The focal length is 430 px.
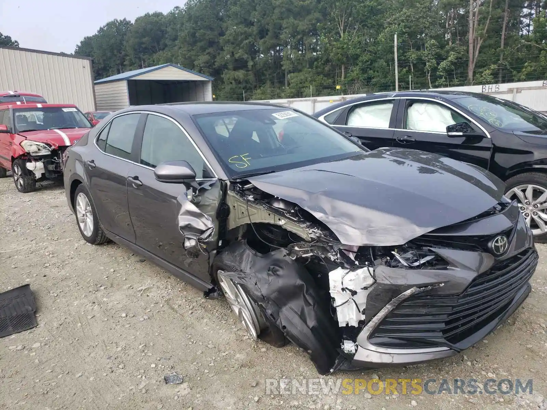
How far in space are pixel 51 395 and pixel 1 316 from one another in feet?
4.23

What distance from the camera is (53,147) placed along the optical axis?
26.9ft

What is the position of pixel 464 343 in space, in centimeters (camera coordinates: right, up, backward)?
(103, -75, -231)

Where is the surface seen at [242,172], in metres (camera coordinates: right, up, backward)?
(-0.22, 0.23, -3.00)

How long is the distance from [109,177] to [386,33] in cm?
4579

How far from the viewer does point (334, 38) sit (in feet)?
176

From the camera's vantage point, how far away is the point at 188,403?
2.42 m

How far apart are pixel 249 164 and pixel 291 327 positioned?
1.25 meters

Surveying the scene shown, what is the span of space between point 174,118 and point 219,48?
223 feet

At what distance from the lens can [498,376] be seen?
2.49 meters

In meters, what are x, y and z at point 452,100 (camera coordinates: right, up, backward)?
(2.18, 1.28, -5.22)

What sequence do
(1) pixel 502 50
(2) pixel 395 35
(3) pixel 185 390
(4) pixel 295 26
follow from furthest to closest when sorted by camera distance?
(4) pixel 295 26 → (1) pixel 502 50 → (2) pixel 395 35 → (3) pixel 185 390

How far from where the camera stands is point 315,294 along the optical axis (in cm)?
241

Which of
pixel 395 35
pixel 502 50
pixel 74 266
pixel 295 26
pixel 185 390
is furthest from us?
pixel 295 26

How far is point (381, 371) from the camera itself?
2.59 metres

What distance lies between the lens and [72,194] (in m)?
5.13

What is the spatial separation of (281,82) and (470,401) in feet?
202

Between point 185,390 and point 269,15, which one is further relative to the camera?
point 269,15

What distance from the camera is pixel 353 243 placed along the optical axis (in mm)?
2201

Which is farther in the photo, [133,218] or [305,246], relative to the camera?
[133,218]

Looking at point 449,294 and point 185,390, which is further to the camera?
point 185,390

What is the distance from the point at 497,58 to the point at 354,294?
4257 centimetres

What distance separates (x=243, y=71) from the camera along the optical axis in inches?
2437
